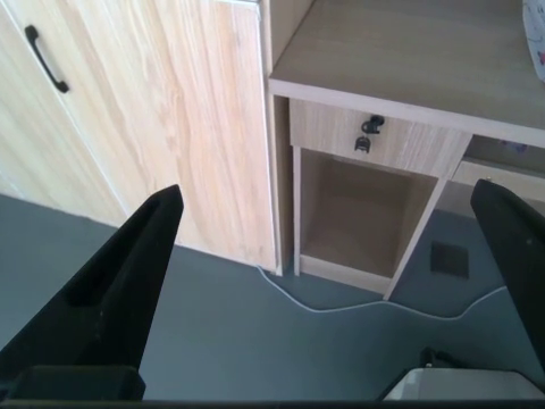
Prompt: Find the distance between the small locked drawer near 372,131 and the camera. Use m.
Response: around 0.614 m

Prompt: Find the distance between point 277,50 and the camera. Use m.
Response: around 0.603 m

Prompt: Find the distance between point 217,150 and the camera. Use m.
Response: around 0.756 m

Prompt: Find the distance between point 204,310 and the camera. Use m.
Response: around 1.101 m

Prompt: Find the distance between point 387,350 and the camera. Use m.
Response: around 1.023 m

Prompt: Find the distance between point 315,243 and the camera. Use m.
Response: around 1.086 m

